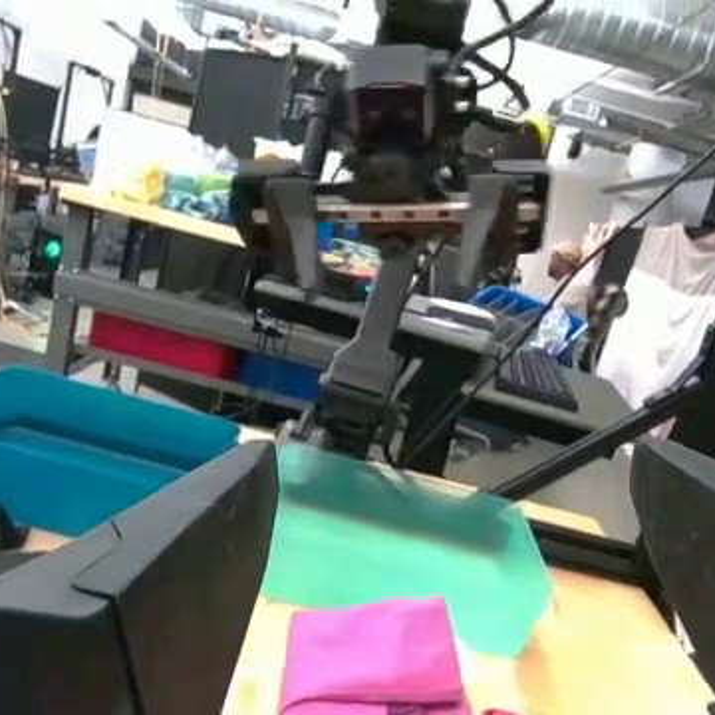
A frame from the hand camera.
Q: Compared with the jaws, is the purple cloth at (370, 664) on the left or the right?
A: left
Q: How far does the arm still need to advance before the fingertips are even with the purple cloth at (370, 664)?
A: approx. 22 centimeters
